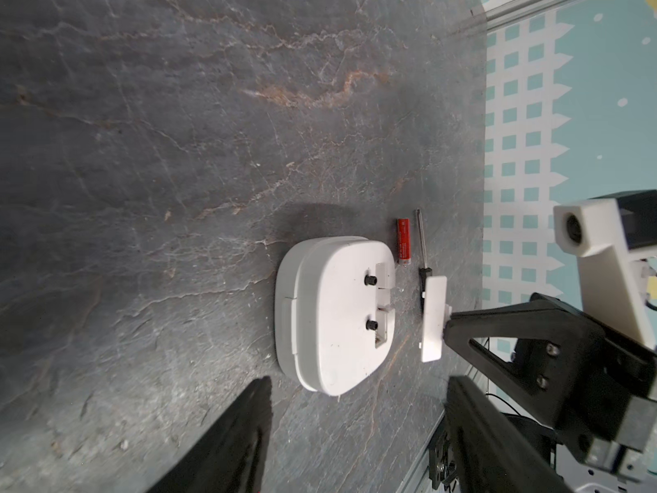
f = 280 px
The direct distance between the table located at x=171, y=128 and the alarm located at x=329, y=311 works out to 11.4 cm.
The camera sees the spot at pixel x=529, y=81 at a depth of 59.0 cm.
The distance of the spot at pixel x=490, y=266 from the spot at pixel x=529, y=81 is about 42.1 cm.
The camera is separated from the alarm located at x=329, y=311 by 15.9 cm.
